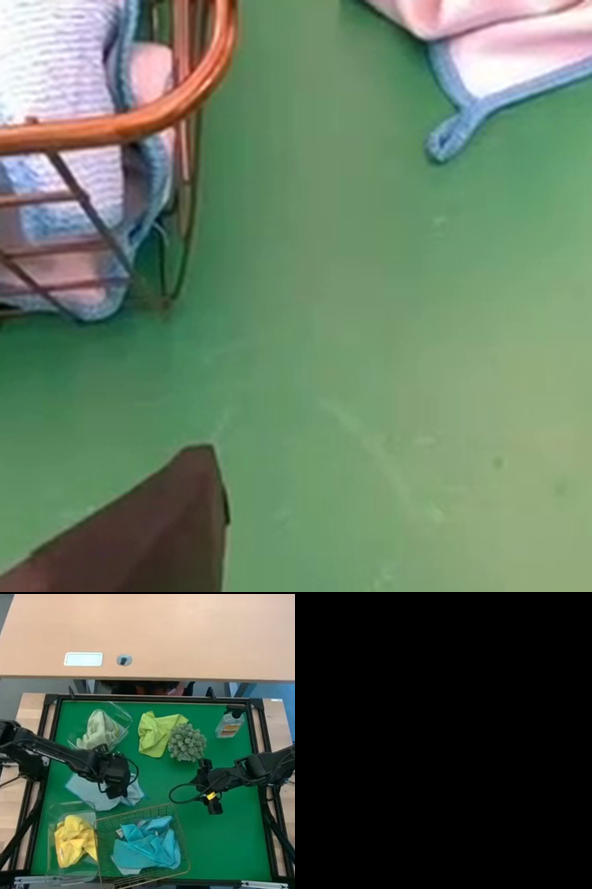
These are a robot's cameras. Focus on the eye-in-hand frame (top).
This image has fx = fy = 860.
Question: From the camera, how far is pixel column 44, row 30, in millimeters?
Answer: 190 millimeters

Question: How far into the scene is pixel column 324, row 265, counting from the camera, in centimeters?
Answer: 27 centimeters

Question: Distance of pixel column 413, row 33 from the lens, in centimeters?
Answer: 29 centimeters

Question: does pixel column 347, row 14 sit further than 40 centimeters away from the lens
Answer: No

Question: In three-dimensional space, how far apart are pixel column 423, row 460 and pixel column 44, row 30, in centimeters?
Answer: 15 centimeters

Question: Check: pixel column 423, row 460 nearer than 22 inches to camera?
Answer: Yes

